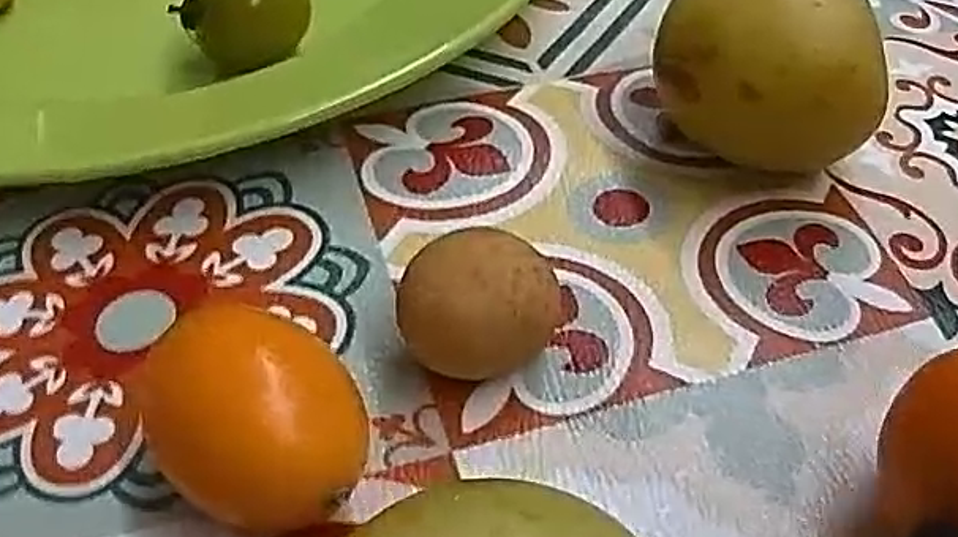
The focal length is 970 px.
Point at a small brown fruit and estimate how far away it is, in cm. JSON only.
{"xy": [479, 304], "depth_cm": 15.3}
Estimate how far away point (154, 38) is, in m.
0.229
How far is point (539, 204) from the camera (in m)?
0.197
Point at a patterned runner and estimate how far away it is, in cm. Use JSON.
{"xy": [827, 264], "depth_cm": 18.6}
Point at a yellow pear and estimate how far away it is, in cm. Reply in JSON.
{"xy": [767, 56], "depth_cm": 17.1}
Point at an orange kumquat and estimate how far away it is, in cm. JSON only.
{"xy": [256, 414], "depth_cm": 13.3}
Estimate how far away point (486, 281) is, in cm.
15.4
